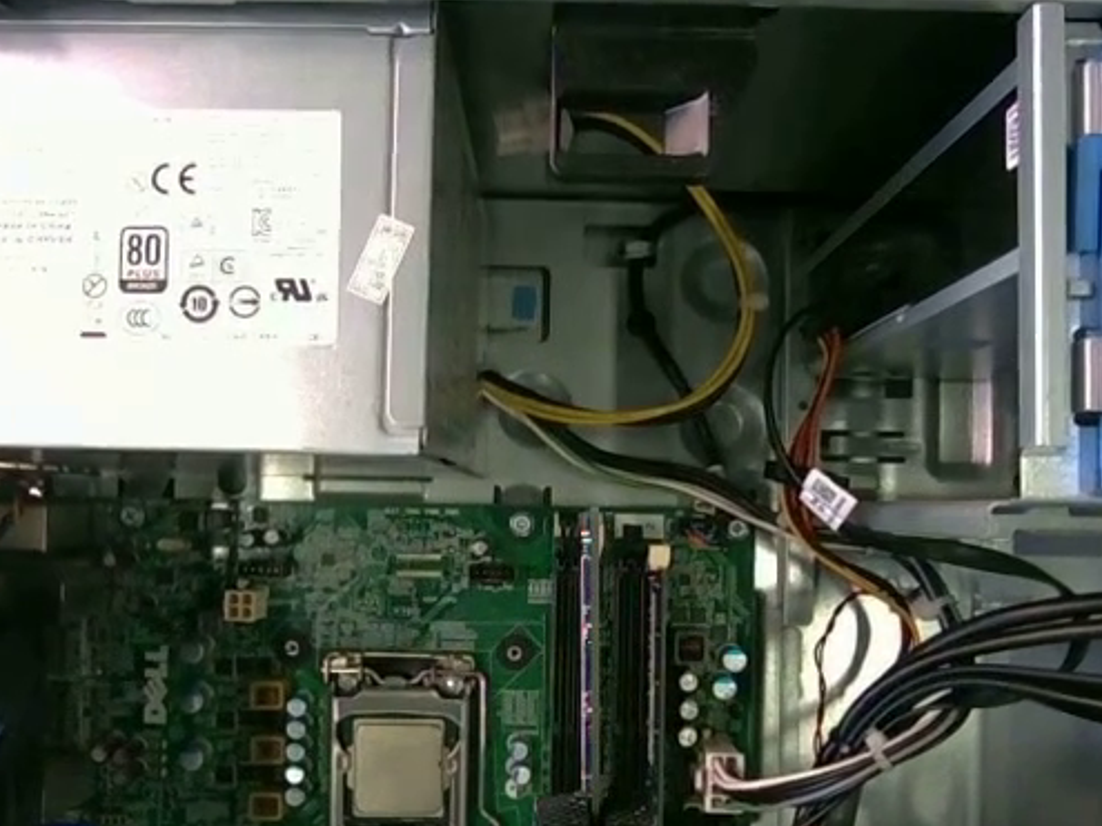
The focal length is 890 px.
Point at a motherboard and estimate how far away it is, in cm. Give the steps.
Position in the image: (315, 700)
Edge pixels: (59, 752), (692, 761)
Size in the image = √((692 − 59)² + (761 − 752)²) = 633 px
True size ≈ 21.1 cm
Distance = focal length × true size / size in the image = 890 × 21.1 / 633 = 29.7 cm
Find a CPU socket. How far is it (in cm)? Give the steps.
Position in the image: (399, 793)
Edge pixels: (335, 759), (468, 759)
Size in the image = 468 − 335 = 133 px
True size ≈ 4.4 cm
Distance = focal length × true size / size in the image = 890 × 4.4 / 133 = 29.4 cm
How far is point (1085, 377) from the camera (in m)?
0.152
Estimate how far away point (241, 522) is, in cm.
29.9
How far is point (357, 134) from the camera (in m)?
0.158
